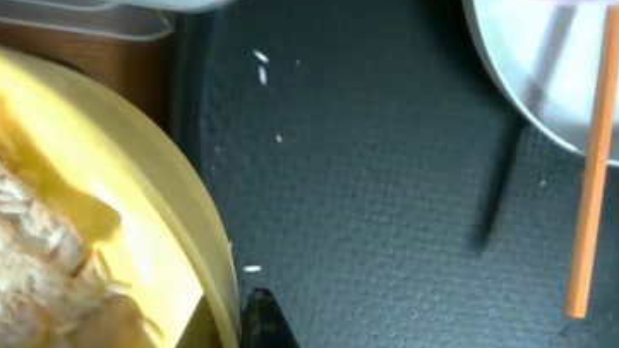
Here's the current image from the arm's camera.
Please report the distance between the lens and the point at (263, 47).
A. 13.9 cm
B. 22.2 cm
B. 22.2 cm
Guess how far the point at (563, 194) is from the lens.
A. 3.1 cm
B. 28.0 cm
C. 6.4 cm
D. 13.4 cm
B. 28.0 cm
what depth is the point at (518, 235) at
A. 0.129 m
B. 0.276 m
B. 0.276 m
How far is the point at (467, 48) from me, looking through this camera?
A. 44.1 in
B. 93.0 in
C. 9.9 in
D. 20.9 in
C. 9.9 in
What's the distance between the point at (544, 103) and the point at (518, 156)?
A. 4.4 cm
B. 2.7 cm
B. 2.7 cm
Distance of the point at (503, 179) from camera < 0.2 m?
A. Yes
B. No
B. No
